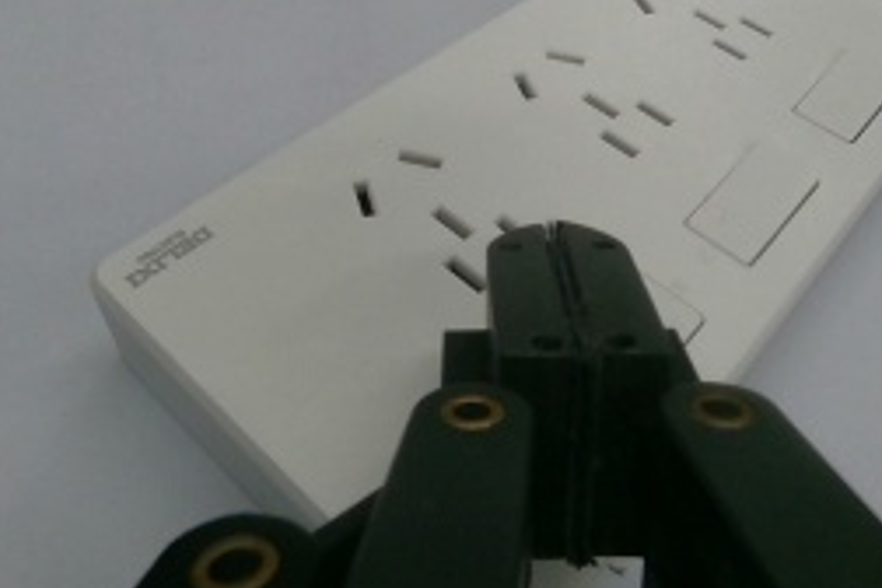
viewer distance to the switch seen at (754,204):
14.1 centimeters
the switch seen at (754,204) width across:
1.4 centimeters
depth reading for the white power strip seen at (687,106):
15.6 centimeters
